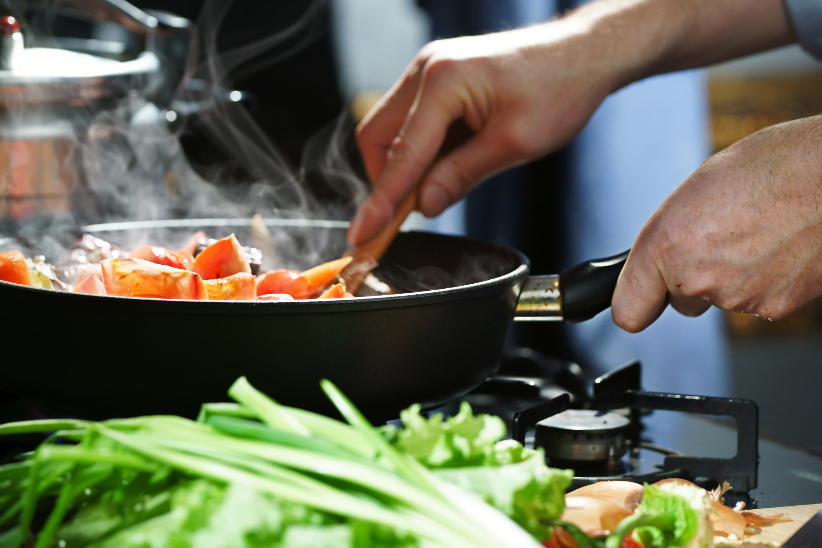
Give your best guess for how wide the pot handle at x=571, y=292 is.
Options: 3 cm | 6 cm
Answer: 3 cm
How far away does the pot handle at x=571, y=292 sit from the point where this was shot?
Options: 57 cm | 27 cm
Answer: 57 cm
Work out how far the chopped tomato piece at x=151, y=280 is from the camera's viewpoint.
Options: 505 cm | 51 cm | 109 cm | 235 cm
Answer: 51 cm
How long is it, the chopped tomato piece at x=151, y=280?
Options: 10 cm | 5 cm | 7 cm | 14 cm
Answer: 5 cm
